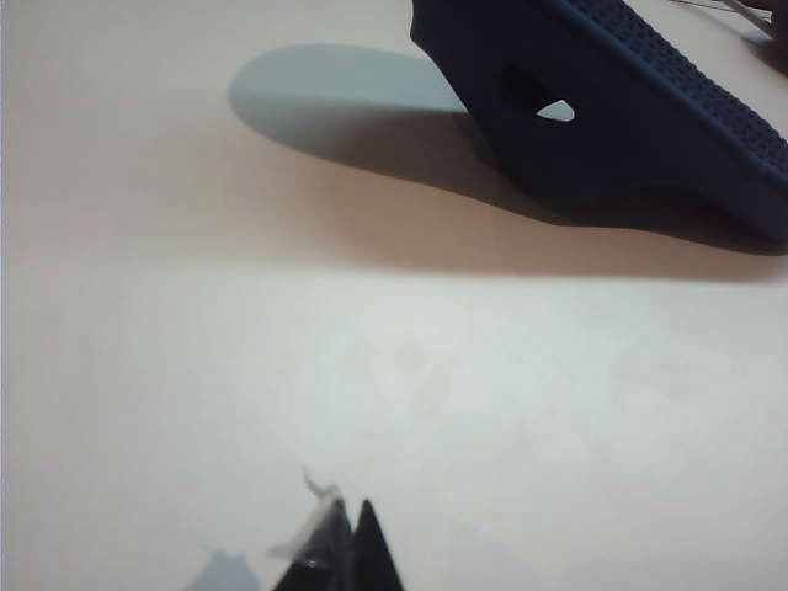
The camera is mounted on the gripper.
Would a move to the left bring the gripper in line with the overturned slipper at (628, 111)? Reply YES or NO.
NO
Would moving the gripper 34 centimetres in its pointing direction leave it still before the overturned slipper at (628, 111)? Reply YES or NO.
NO
